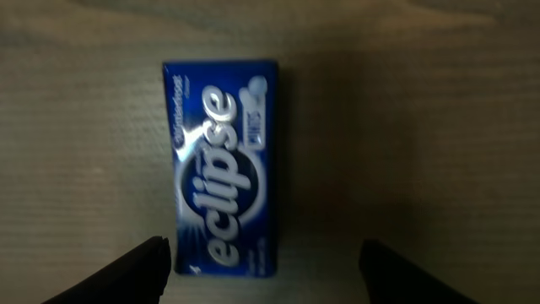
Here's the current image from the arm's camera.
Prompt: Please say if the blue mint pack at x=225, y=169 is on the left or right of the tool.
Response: Left

